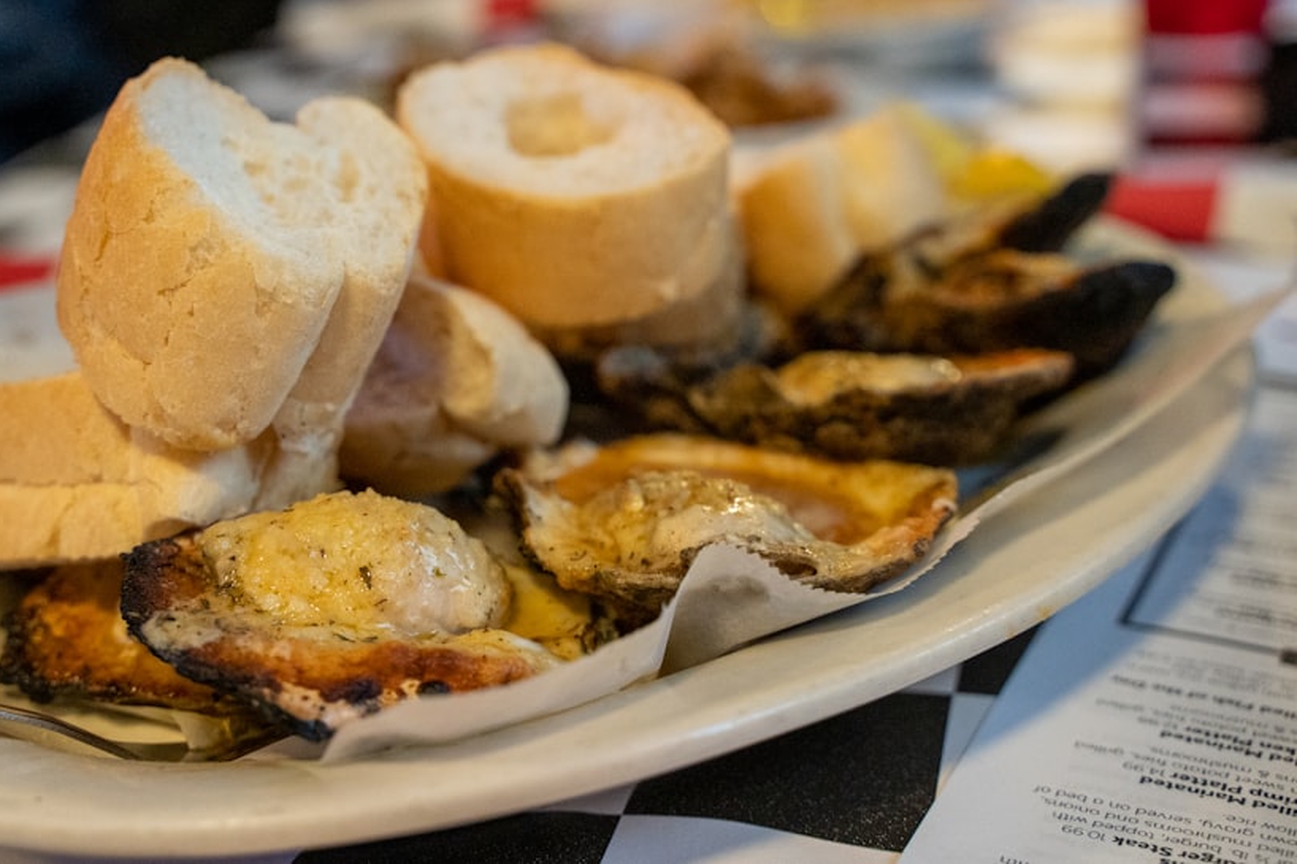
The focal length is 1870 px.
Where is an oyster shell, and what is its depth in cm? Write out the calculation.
Pixel: (842, 401)
Endpoints: (604, 395), (1058, 389)
Apparent span = √((1058 − 604)² + (395 − 389)²) = 454 px
Physical span ≈ 8.9 cm
Depth = focal length × physical span / apparent span = 1870 × 8.9 / 454 = 36.7 cm
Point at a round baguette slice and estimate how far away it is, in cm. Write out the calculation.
Pixel: (232, 256)
Endpoints: (114, 411), (349, 100)
Apparent span = √((349 − 114)² + (411 − 100)²) = 390 px
Physical span ≈ 6.8 cm
Depth = focal length × physical span / apparent span = 1870 × 6.8 / 390 = 32.6 cm
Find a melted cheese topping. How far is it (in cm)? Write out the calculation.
Pixel: (360, 566)
Endpoints: (202, 547), (506, 585)
Apparent span = √((506 − 202)² + (585 − 547)²) = 306 px
Physical span ≈ 5.1 cm
Depth = focal length × physical span / apparent span = 1870 × 5.1 / 306 = 31.2 cm
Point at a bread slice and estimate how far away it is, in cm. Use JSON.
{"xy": [61, 477], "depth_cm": 34.1}
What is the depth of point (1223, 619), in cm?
34.9
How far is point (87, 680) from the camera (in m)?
0.325
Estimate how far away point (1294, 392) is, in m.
0.431
